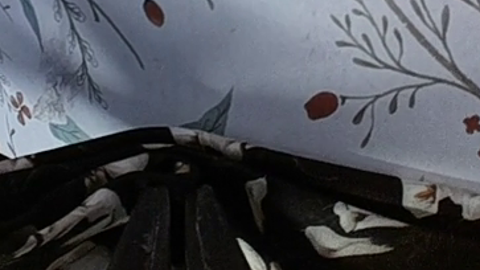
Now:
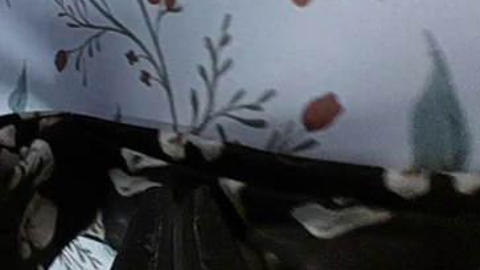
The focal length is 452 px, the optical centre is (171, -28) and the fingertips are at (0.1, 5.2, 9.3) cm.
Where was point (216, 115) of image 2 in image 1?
out of view
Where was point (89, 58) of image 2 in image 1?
[386, 113]
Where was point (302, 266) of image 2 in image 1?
out of view
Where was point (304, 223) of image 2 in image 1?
out of view
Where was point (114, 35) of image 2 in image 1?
[452, 91]
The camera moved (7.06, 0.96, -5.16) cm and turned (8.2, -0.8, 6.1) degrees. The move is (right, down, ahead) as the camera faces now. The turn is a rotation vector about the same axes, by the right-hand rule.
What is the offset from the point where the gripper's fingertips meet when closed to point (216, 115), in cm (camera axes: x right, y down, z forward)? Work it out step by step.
In image 1: out of view, so can't triangulate
Depth ≈ 9.8 cm
Right of the camera = (x - centre x) × depth / focal length = (216 - 171) × 9.8 / 452 = 1.0 cm
Down from the camera = (y - centre y) × depth / focal length = (115 - (-28)) × 9.8 / 452 = 3.1 cm
Offset = (right, down, depth) - fingertips = (1.0, 3.1, 9.8) - (0.1, 5.2, 9.3) = (0.9, -2.1, 0.5) cm
Between the fingers? maybe
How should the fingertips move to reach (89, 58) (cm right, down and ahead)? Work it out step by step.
In image 1: (386, 113)
Lens distortion: large, but it mostly cancels out here
With the camera's turn undone = (386, 113) rotated by (-8.2, 0.8, -6.1) degrees = (424, 163)
Shift in x = 424 - 89 = 335 px
Pixels from centre = 424 - 171 = 253 px
Depth = (focal length × move right - pixels from centre × move ahead) / shift = (452 × 7.06 - 253 × (-5.16)) / 335 = (3191.12 - (-1305.48)) / 335 = 4496.6 / 335 = 13.4 cm
Right of the camera = (x - centre x) × depth / focal length = (89 - 171) × 13.4 / 452 = -2.4 cm
Down from the camera = (y - centre y) × depth / focal length = (58 - (-28)) × 13.4 / 452 = 2.5 cm
Offset = (right, down, depth) - fingertips = (-2.4, 2.5, 13.4) - (0.1, 5.2, 9.3) = (-2.5, -2.7, 4.1) cm
Between the fingers? no
